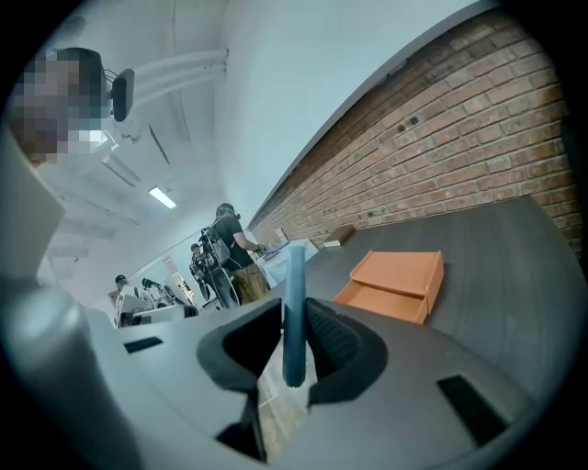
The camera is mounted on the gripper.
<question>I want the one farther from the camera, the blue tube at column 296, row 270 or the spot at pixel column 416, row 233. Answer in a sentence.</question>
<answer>The farther one is the spot at pixel column 416, row 233.</answer>
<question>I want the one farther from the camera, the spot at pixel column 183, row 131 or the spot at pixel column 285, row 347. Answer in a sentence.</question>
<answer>The farther one is the spot at pixel column 183, row 131.</answer>
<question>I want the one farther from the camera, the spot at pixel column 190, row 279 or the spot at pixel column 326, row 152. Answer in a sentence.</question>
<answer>The farther one is the spot at pixel column 190, row 279.</answer>
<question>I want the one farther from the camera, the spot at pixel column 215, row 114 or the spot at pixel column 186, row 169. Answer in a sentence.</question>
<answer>The farther one is the spot at pixel column 186, row 169.</answer>
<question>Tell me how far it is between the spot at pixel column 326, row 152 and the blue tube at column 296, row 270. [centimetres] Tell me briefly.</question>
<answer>roughly 93.3cm</answer>
